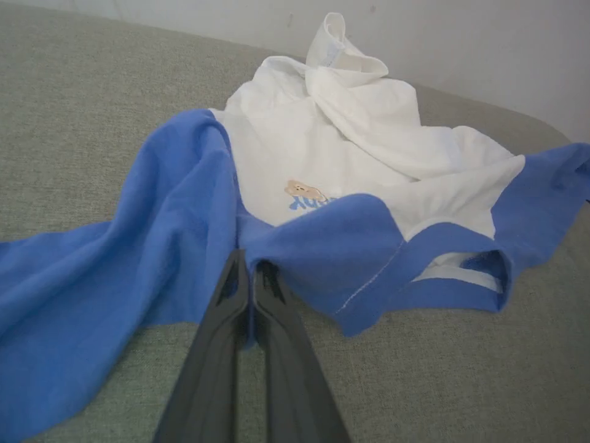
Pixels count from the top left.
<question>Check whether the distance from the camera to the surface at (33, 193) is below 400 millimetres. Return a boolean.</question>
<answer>true</answer>
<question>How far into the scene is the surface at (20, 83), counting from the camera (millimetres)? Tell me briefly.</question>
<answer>Looking through the camera, the surface at (20, 83) is about 198 millimetres away.</answer>
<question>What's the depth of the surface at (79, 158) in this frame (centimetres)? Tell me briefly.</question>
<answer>The camera sees the surface at (79, 158) at a depth of 17.6 centimetres.</answer>
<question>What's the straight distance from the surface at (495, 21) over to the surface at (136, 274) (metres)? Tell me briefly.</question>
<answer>Straight-line distance, the surface at (495, 21) to the surface at (136, 274): 0.681 metres.</answer>
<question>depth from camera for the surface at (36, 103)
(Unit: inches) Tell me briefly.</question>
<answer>Looking through the camera, the surface at (36, 103) is about 7.5 inches away.</answer>
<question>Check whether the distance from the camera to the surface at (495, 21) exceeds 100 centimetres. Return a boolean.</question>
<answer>false</answer>
